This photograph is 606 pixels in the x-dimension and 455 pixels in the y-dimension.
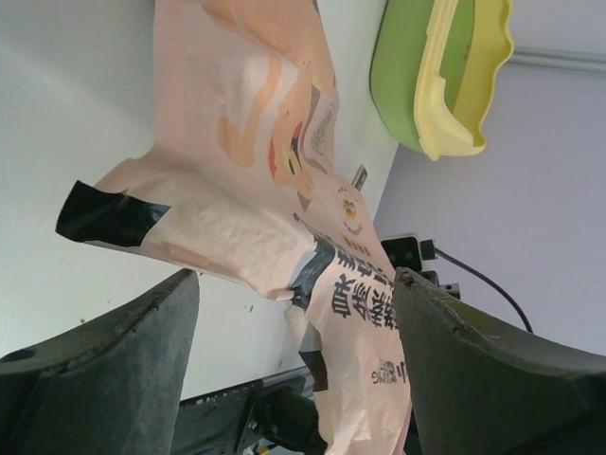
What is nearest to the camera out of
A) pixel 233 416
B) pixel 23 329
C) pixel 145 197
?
pixel 145 197

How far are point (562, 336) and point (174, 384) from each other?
32.07 inches

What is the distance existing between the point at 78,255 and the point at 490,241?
77.3 centimetres

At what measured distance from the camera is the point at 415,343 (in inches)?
4.73

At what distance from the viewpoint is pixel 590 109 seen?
801 millimetres

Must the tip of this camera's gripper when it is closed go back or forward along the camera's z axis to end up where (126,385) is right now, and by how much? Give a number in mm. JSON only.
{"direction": "back", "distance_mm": 62}

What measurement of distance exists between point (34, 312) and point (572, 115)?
37.20 inches

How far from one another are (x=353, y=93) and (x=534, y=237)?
19.65 inches

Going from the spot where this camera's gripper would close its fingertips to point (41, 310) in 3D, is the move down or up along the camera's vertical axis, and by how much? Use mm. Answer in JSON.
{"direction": "down", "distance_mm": 24}

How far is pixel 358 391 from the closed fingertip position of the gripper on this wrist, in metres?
0.087

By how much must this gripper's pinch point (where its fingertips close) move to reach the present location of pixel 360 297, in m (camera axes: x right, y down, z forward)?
(0.034, 0.019, 0.069)

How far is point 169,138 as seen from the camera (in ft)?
0.390

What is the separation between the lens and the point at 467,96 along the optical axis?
79.5 cm

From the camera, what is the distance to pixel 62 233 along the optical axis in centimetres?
10.5

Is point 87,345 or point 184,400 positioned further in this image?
point 184,400

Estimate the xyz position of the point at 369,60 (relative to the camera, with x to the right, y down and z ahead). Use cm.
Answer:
(9.0, -22.6, 55.0)

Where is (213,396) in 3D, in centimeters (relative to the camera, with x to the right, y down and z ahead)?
(-8.9, 16.8, 40.2)

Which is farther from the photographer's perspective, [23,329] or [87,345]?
[23,329]

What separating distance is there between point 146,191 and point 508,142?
88.0cm

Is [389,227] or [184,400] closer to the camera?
[184,400]

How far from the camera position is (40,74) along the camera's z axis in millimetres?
174

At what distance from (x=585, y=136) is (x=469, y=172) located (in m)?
0.222

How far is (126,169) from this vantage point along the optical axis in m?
0.110

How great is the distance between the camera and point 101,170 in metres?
0.216

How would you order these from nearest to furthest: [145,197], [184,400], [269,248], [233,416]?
[145,197] → [269,248] → [184,400] → [233,416]

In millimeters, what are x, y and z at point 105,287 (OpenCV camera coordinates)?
(-117, 36, 240)

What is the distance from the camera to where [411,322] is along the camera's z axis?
4.90 inches
